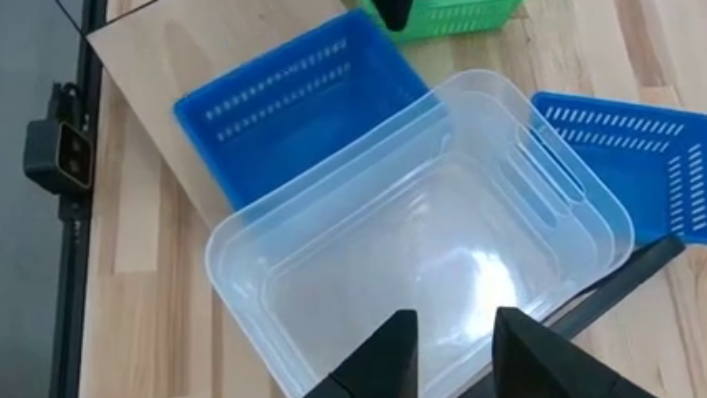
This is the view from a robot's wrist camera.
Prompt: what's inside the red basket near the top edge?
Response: that basket is green, not red

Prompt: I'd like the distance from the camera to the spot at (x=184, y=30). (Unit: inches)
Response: 19.0 inches

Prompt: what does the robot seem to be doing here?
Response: it seems to be handling or reaching for a clear plastic bin among some baskets.

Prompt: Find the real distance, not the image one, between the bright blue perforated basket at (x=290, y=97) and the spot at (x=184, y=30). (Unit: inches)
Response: 4.9 inches

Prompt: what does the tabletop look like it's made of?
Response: light-coloured wood

